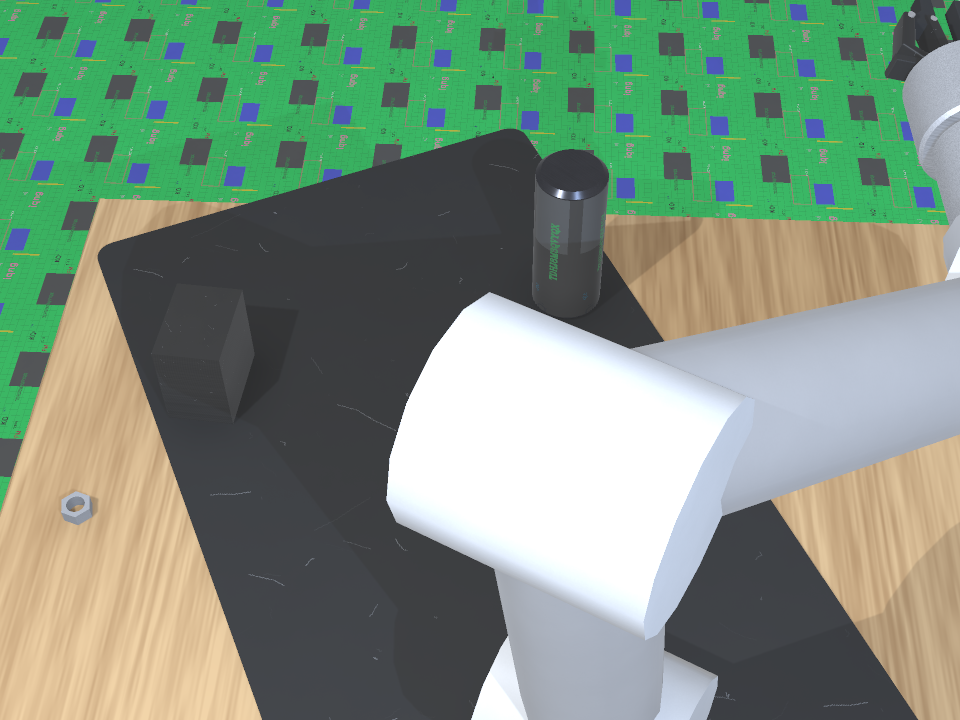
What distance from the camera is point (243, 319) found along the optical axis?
108.2 centimetres

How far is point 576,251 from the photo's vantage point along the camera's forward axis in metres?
1.08

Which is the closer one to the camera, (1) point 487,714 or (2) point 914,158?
(1) point 487,714

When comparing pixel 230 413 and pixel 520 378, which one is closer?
pixel 520 378

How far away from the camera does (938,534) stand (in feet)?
3.34

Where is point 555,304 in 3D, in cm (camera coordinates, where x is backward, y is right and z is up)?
(-113.1, 5.8, 4.3)

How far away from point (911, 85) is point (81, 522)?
0.62m

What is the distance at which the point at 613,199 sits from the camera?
2.48 metres

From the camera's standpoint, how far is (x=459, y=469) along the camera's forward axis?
20.58 inches

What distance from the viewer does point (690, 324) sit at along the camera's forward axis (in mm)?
1144

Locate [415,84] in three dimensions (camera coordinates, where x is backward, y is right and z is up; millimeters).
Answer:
(-2673, -117, 499)

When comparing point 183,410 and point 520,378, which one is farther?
point 183,410

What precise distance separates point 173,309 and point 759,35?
1.94 meters

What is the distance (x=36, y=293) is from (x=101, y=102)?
1.531ft

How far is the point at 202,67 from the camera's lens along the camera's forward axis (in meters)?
2.71

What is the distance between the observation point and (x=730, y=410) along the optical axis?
0.52 meters

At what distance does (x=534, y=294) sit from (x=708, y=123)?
5.051ft
